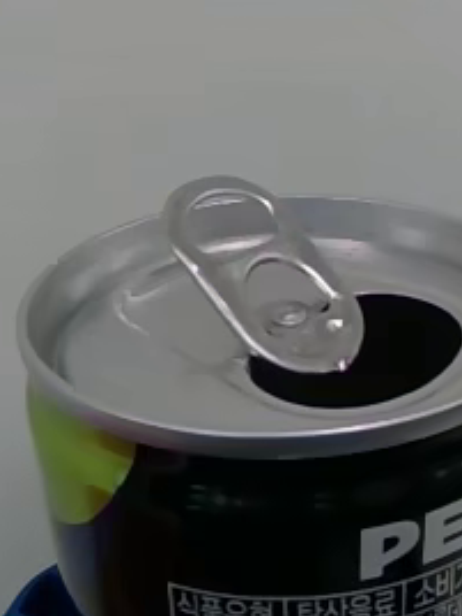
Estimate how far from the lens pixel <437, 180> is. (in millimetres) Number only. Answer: 208
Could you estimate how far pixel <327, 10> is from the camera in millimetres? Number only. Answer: 180
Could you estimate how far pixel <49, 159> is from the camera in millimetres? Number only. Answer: 172
